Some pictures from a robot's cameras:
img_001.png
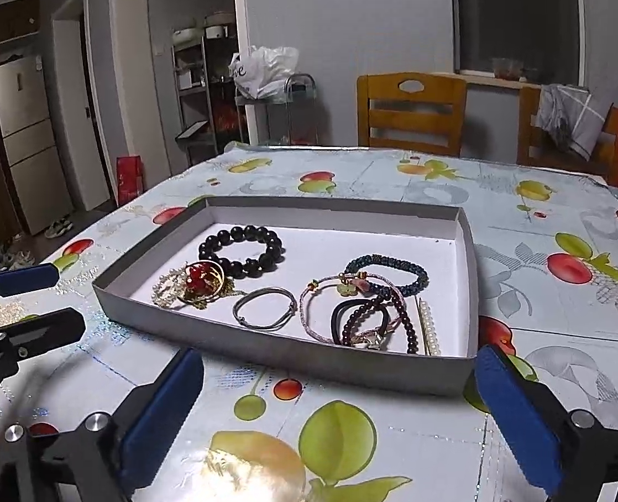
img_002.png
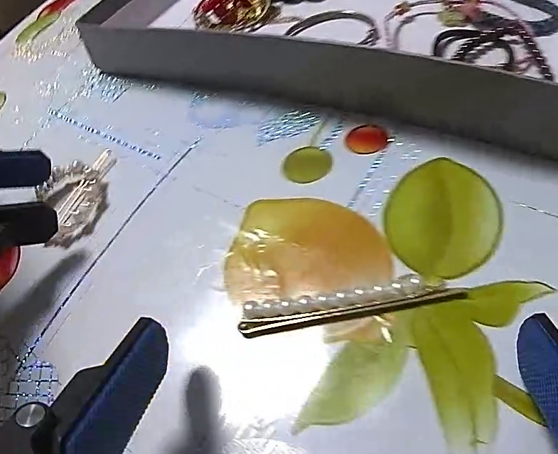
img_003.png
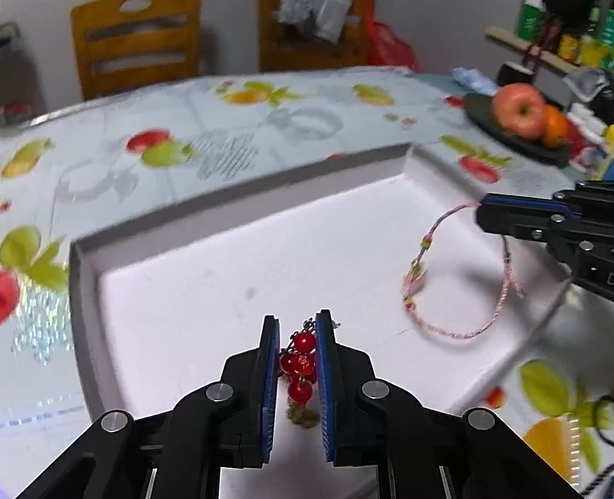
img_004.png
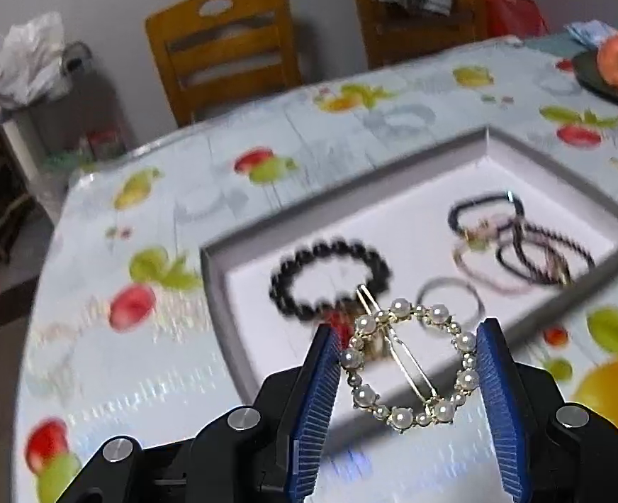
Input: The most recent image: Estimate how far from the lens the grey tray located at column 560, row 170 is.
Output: The camera is 321 mm from the grey tray located at column 560, row 170.
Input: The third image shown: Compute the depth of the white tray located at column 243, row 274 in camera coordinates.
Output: The white tray located at column 243, row 274 sits about 221 mm away.
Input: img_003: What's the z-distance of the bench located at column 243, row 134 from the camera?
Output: Roughly 360 mm from the viewpoint.
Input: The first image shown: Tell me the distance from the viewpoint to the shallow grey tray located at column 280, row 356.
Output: About 197 mm.
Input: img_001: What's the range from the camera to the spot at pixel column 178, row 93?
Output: It's roughly 2376 mm from the lens.
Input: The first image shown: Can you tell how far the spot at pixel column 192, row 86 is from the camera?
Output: About 2340 mm.
